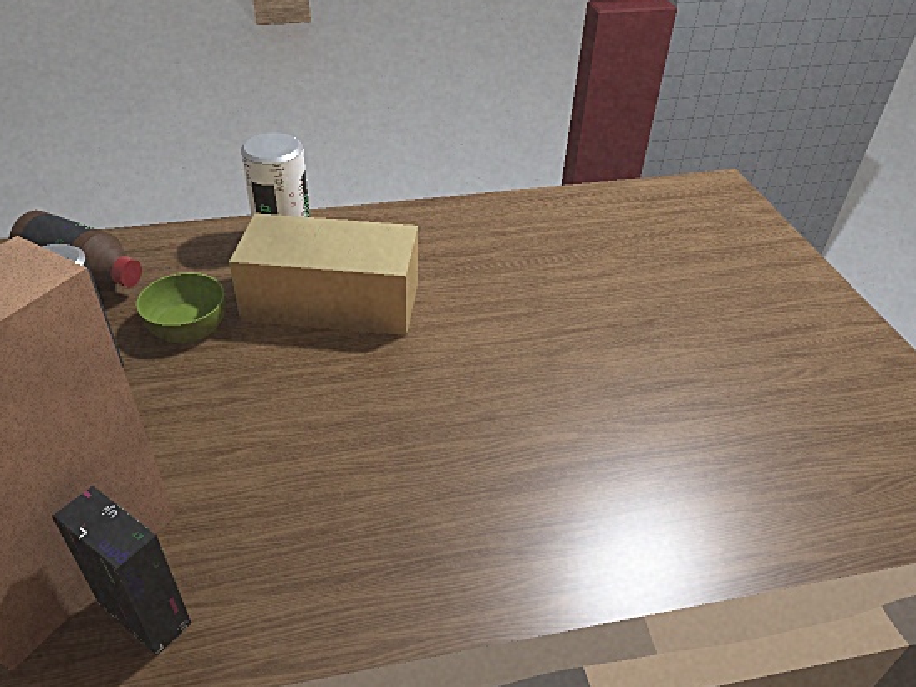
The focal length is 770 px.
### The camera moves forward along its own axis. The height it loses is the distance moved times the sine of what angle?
41°

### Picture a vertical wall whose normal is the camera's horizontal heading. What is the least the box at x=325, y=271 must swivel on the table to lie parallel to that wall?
5°

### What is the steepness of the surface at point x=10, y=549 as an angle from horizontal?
90°

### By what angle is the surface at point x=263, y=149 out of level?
1°

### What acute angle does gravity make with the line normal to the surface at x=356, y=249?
0°

